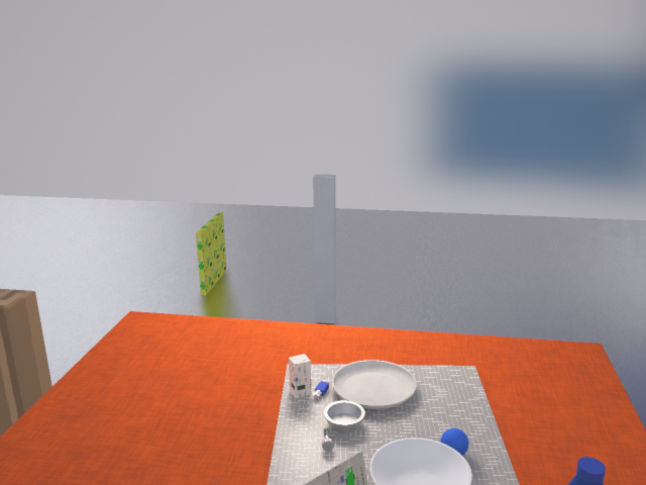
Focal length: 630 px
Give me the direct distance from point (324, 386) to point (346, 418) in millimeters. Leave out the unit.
96

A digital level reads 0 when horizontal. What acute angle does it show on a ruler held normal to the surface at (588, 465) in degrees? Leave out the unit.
90

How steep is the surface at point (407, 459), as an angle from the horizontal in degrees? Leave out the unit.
36

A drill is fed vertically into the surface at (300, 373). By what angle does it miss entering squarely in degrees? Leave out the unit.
90

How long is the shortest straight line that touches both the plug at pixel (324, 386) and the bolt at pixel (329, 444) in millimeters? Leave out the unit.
97

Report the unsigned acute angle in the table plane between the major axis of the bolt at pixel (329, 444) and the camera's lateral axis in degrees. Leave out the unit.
85

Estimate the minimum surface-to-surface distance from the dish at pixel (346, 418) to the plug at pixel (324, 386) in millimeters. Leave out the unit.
49

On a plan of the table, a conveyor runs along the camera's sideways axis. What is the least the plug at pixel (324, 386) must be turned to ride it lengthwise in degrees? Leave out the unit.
68

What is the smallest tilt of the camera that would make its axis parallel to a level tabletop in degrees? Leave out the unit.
20

